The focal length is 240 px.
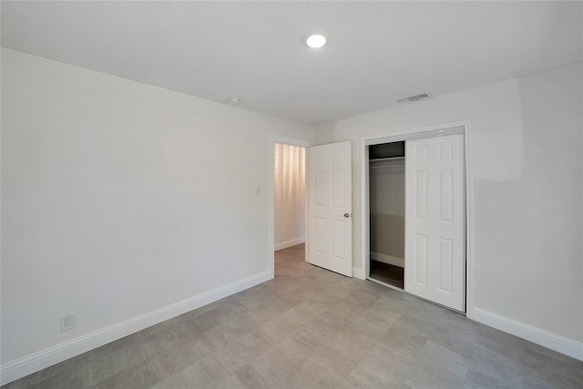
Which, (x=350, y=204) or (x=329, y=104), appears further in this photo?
(x=350, y=204)

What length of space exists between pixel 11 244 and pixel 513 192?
4.24m

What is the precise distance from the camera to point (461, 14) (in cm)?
140

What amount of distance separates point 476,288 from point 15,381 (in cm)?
405

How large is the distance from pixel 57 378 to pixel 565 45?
4.47 meters

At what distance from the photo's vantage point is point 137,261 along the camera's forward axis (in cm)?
231

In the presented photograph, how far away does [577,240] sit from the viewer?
1.95m

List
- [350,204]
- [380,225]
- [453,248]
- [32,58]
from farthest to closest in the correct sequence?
[380,225], [350,204], [453,248], [32,58]

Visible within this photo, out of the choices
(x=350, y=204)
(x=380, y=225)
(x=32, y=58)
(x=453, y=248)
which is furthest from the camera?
(x=380, y=225)

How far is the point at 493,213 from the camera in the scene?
7.71 ft

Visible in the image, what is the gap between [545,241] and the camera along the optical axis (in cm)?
209

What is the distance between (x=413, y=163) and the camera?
9.82ft

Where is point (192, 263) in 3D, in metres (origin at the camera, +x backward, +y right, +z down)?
(-2.71, -1.14, 0.80)

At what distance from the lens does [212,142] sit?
2.84m

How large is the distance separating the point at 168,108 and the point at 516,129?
3.45m

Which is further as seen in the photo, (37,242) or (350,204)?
(350,204)

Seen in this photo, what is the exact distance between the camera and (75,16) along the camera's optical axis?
1.43m

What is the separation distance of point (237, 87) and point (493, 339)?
3.47 metres

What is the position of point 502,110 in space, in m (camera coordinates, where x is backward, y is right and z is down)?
(-2.28, 2.05, -0.81)

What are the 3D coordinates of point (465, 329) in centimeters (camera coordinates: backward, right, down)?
(-232, 172, 133)

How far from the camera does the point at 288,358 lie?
1.94 m

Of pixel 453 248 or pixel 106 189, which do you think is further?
pixel 453 248

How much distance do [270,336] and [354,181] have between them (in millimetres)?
2335
